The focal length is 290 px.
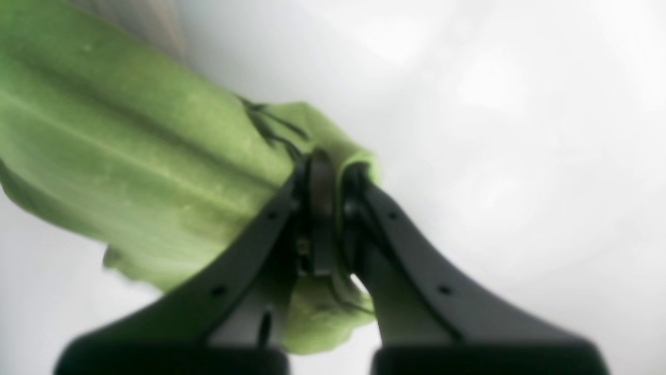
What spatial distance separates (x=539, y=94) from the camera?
234mm

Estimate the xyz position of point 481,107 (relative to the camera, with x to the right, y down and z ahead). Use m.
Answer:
(0.123, -0.067, 0.238)

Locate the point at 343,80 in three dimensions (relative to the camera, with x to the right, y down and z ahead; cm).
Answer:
(0.8, -8.7, 23.3)

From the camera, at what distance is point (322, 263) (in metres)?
0.100

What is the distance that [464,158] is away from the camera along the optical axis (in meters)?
0.263

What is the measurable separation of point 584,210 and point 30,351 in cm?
70.7

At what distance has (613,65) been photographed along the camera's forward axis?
21.7 centimetres

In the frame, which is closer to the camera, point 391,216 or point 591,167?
point 391,216

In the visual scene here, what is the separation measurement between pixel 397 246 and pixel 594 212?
326 millimetres

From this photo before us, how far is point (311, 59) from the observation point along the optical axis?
0.225 m

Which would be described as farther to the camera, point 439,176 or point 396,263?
point 439,176

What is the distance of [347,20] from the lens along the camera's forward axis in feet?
0.686

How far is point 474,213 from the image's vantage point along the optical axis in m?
0.291

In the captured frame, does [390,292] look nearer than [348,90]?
Yes

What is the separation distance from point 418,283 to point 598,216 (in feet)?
1.108

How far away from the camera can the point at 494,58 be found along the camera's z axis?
22.1 cm

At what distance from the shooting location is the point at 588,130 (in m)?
0.246

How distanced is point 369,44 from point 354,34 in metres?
0.013

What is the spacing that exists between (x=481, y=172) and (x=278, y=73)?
0.671 feet

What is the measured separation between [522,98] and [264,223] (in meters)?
0.248

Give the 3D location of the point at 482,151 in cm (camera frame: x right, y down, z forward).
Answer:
(13.3, -3.3, 25.5)
